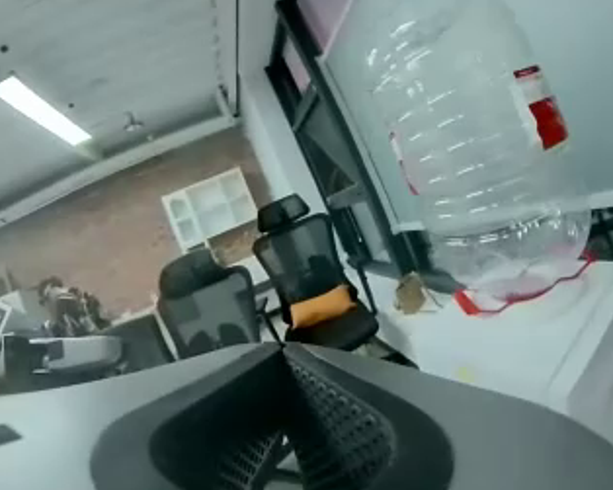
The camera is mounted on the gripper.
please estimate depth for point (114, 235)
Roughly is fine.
roughly 329 centimetres
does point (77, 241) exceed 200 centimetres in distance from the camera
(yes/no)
yes
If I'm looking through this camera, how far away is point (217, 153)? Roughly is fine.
roughly 356 centimetres
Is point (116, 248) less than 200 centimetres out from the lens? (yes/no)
no
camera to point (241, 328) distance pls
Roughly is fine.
roughly 129 centimetres
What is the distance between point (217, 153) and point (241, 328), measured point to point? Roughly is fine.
roughly 288 centimetres
